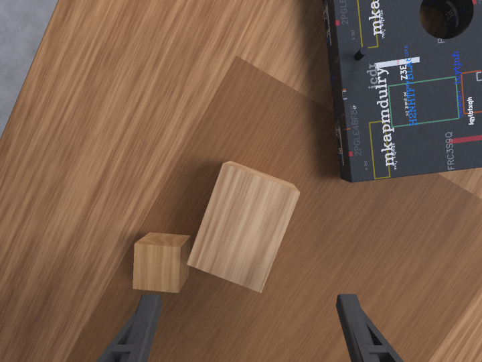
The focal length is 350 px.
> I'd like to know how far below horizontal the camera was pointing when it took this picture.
roughly 84 deg
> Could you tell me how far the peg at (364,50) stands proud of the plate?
roughly 13 millimeters
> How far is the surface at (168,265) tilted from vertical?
roughly 90 deg
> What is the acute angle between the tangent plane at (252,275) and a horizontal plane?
roughly 0 deg
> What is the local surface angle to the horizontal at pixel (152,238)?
roughly 90 deg
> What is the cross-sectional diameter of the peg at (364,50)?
roughly 5 millimeters
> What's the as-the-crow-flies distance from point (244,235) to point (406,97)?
roughly 126 millimeters
